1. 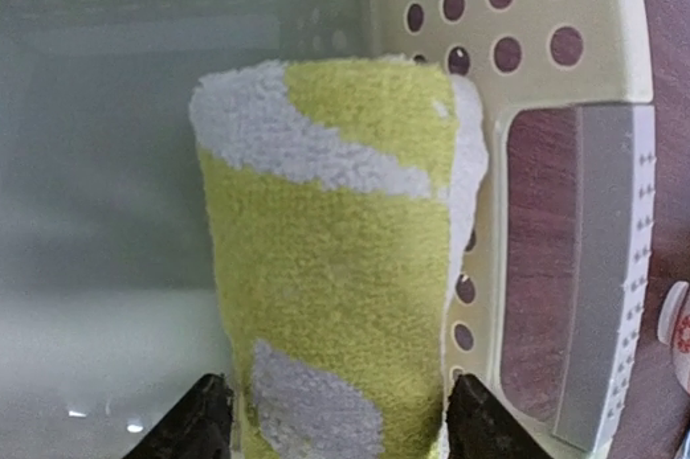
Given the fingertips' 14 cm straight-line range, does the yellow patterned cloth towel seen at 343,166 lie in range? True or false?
True.

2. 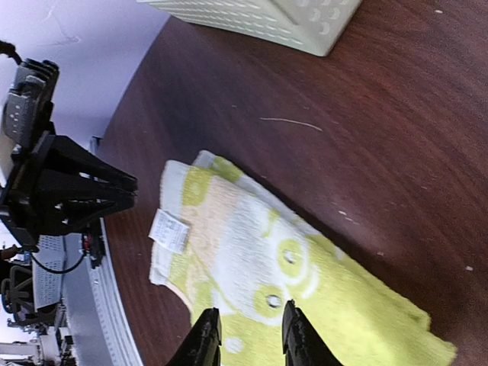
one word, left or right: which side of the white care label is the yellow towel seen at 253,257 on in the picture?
right

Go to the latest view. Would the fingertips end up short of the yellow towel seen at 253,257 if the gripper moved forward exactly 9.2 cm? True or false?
False.

